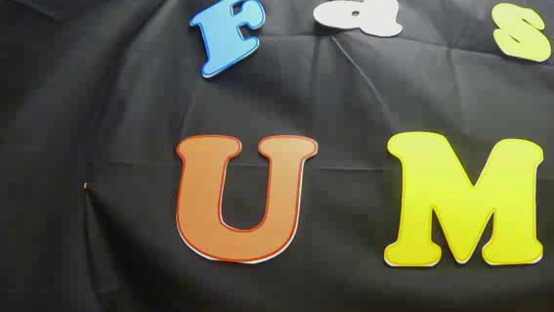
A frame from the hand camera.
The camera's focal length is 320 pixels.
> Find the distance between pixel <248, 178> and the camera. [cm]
66.6 cm
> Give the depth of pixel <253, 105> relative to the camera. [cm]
72.2 cm
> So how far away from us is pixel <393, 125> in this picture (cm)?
62.2 cm
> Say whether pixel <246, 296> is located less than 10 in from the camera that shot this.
No
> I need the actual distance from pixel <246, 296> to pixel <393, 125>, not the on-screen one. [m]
0.513 m
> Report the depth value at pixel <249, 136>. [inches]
27.5 in
